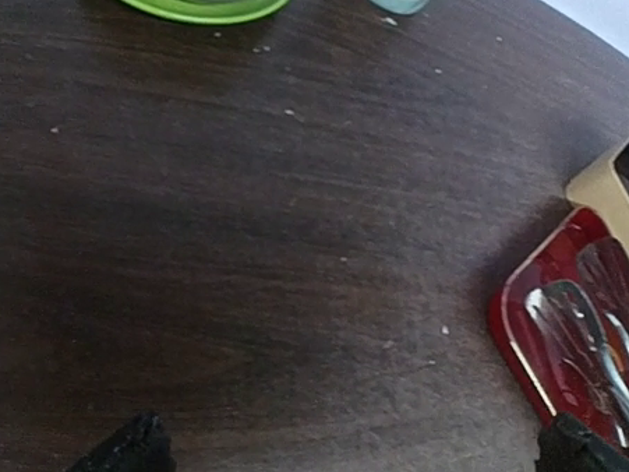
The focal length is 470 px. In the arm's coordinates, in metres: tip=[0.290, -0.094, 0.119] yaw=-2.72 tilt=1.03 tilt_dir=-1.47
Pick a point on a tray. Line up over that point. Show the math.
Tray: pixel (515, 335)
Where the gripper would land: (235, 440)
Error right in the picture ≈ 0.148 m
Error up in the picture ≈ 0.057 m
Picture right, in the arm's axes = (cos(yaw), sin(yaw)) = (cos(-2.72), sin(-2.72)) = (-0.912, -0.409)
Picture up, in the arm's axes = (-sin(yaw), cos(yaw)) = (0.409, -0.912)
Move = error right × picture right + error up × picture up = 0.148 × (-0.912, -0.409) + 0.057 × (0.409, -0.912) = (-0.112, -0.113) m
Target = tip + move = (0.290, -0.094) + (-0.112, -0.113) = (0.178, -0.207) m
Length of the move = √((-0.112)² + (-0.113)²) = 0.159 m
Lined up to begin with (within 0.02 m)? 0.159 ≥ 0.02, so no
